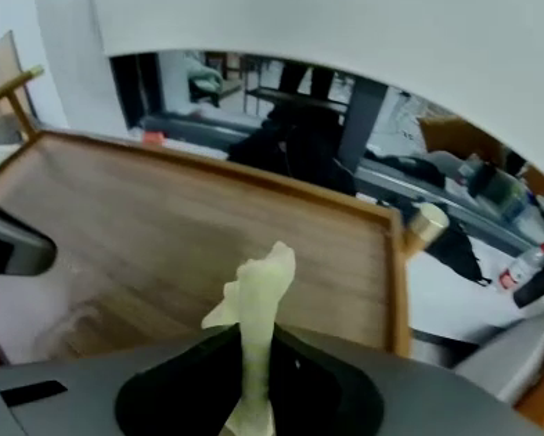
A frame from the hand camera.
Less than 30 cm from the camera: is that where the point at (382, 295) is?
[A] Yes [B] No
[A] Yes
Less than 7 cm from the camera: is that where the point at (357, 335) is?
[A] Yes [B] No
[B] No
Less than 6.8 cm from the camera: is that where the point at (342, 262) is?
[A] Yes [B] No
[B] No
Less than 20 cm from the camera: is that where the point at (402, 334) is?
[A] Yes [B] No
[A] Yes
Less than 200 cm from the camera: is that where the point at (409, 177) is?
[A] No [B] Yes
[B] Yes
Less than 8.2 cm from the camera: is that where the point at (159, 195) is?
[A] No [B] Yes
[A] No
